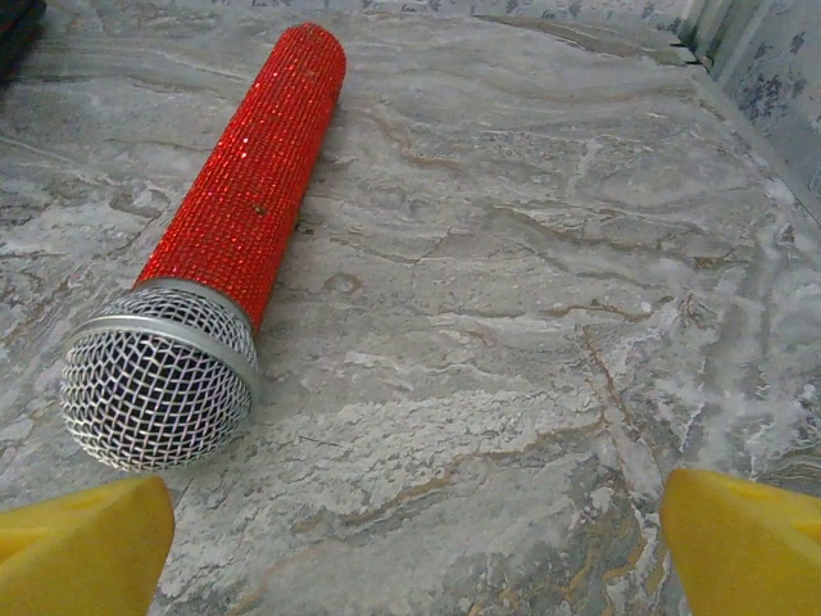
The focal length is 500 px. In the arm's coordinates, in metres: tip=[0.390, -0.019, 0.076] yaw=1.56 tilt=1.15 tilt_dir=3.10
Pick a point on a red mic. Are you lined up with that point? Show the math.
Red mic: pixel (237, 218)
Spot straight below the gripper: (405, 575)
Offset right in the image ≈ -0.057 m
Offset up in the image ≈ 0.098 m
Image right, in the arm's axes = (cos(yaw), sin(yaw)) = (cos(1.56), sin(1.56)) = (0.011, 1.000)
Image up, in the arm's axes = (-sin(yaw), cos(yaw)) = (-1.000, 0.011)
Move = offset right × image right + offset up × image up = -0.057 × (0.011, 1.000) + 0.098 × (-1.000, 0.011) = (-0.099, -0.056) m
Target = tip + move = (0.390, -0.019) + (-0.099, -0.056) = (0.291, -0.075) m
Distance to move = √((-0.099)² + (-0.056)²) = 0.114 m
Lined up (within 0.02 m)? 0.114 ≥ 0.02, so no
